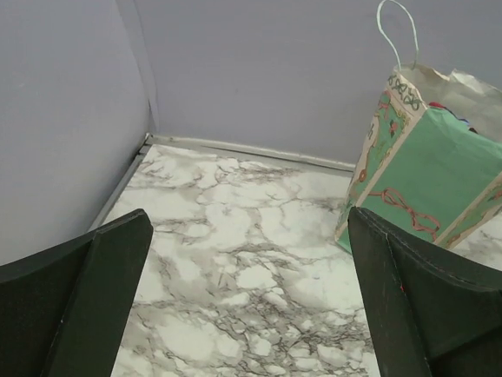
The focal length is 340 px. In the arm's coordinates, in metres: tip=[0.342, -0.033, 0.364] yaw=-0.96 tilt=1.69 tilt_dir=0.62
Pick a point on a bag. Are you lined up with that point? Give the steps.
Bag: at (448, 157)
Going straight down, the gripper lands: below the image
Offset right in the image ≈ 0.236 m
Offset up in the image ≈ 0.205 m
Image right, in the arm's axes = (cos(yaw), sin(yaw)) = (cos(-0.96), sin(-0.96)) = (0.574, -0.819)
Image up, in the arm's axes = (-sin(yaw), cos(yaw)) = (0.819, 0.574)
Move = offset right × image right + offset up × image up = 0.236 × (0.574, -0.819) + 0.205 × (0.819, 0.574) = (0.303, -0.076) m
Goal = tip + move = (0.342, -0.033) + (0.303, -0.076) = (0.645, -0.109) m
Distance to move = √(0.303² + (-0.076)²) = 0.312 m
Lined up (within 0.02 m)? 0.312 ≥ 0.02, so no
